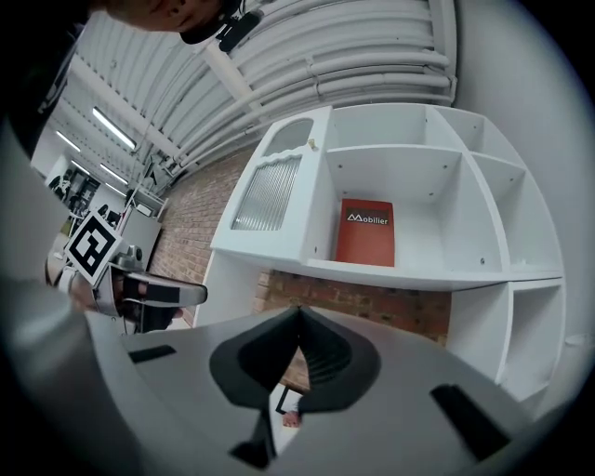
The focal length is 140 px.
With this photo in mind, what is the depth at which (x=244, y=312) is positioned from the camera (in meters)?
0.50

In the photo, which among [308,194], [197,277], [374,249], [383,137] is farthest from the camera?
[197,277]

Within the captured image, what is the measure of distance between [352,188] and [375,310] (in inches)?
17.54

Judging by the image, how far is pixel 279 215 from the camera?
324 millimetres

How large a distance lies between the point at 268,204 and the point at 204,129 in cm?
184.7

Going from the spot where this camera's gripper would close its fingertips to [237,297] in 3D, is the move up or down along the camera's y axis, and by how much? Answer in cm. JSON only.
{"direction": "down", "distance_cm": 16.5}

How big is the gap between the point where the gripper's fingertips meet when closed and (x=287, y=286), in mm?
512

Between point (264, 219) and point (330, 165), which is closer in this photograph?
point (264, 219)

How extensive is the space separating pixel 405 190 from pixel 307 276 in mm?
498

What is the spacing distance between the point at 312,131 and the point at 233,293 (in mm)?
624

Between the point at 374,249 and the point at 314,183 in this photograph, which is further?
the point at 374,249

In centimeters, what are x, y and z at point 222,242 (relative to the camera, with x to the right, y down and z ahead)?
(-21.6, 1.4, 36.3)

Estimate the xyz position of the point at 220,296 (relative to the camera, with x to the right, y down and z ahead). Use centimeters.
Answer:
(-25.5, 19.0, 39.9)

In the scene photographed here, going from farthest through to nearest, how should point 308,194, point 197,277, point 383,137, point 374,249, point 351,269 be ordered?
point 197,277 > point 383,137 > point 374,249 > point 308,194 > point 351,269

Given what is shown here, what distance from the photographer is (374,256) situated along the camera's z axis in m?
0.37

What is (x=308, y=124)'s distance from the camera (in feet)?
1.51

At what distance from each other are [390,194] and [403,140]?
0.33 m

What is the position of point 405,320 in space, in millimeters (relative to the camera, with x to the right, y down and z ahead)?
(360, 283, 372)

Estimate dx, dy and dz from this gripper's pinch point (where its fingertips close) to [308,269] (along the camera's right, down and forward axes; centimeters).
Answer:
(2.5, 1.8, 20.2)

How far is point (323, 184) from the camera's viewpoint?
36.1 cm

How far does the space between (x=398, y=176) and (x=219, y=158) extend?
2.24m

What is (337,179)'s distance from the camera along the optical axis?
0.46m

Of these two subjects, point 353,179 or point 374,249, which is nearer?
point 374,249

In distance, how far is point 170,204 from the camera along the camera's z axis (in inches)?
81.43

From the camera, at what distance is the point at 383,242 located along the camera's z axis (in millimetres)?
381

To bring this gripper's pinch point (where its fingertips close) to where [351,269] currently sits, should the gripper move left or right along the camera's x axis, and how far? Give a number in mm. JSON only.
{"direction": "right", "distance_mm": 95}

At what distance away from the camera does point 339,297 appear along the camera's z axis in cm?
49.4
